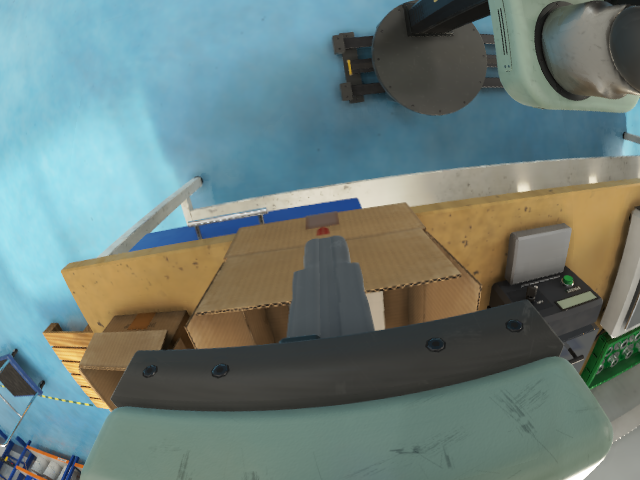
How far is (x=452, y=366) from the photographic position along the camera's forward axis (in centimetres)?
6.0

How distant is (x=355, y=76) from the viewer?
1.15 meters

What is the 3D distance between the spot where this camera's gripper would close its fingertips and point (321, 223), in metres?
0.30

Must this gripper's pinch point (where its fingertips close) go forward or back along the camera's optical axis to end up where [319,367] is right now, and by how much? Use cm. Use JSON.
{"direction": "back", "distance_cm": 9.6}

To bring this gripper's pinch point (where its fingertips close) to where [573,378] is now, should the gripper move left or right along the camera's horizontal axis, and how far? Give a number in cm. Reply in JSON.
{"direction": "right", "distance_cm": 4.8}

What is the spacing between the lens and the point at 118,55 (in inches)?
41.73

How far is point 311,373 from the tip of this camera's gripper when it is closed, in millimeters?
100

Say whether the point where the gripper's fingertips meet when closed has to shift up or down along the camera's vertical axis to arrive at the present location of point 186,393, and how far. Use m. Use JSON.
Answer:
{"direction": "down", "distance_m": 0.028}

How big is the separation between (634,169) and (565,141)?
1.506 ft

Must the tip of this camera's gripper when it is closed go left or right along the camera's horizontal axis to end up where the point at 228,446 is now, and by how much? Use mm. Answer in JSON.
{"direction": "left", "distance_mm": 21}

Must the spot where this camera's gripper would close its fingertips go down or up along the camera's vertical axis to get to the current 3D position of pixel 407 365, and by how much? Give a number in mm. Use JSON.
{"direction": "down", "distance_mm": 19}

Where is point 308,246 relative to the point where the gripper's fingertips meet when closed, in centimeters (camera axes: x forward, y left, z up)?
(-1.2, 0.9, 0.4)

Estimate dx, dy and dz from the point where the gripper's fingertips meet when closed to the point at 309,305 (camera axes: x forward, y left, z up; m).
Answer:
(-0.054, 0.007, -0.015)

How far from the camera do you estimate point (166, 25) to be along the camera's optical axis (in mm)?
1026

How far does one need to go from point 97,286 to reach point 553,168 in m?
1.61

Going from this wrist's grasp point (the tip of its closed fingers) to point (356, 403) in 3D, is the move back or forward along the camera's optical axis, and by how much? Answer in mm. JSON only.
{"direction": "back", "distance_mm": 106}

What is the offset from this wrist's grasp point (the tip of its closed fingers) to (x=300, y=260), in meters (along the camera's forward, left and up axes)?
(0.201, 0.026, -0.016)

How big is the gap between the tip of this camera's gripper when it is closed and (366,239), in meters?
0.23

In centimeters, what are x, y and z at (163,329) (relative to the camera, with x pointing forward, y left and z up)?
(52.4, 28.4, -16.3)
